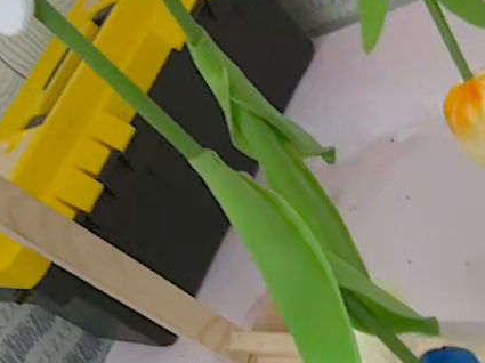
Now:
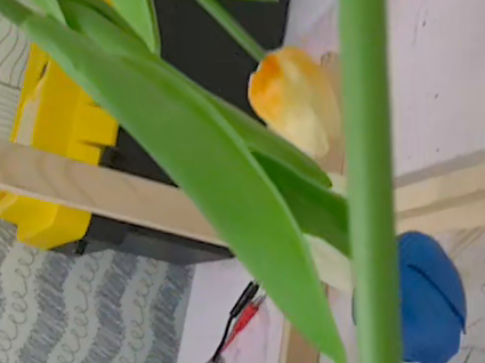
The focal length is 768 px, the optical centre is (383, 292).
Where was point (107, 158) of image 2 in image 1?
[82, 220]
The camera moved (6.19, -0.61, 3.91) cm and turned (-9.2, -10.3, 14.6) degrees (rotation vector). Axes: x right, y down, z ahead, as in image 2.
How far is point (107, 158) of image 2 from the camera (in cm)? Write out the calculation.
Match in image 1: (82, 220)
Lens distortion: small, but non-square pixels can throw off triangulation
Depth by eye ~ 57.1 cm
